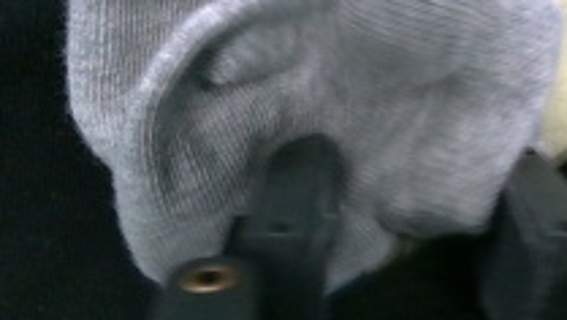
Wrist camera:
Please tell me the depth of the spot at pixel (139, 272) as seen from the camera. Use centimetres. Roughly 9.5 cm.
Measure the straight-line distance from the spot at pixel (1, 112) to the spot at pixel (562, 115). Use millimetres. Roughly 99 mm.
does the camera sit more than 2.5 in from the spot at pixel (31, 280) Yes.
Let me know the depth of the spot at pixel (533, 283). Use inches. Roughly 2.8 in.
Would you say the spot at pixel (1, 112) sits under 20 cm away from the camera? Yes.
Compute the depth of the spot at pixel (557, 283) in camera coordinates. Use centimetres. Roughly 7.0 cm.
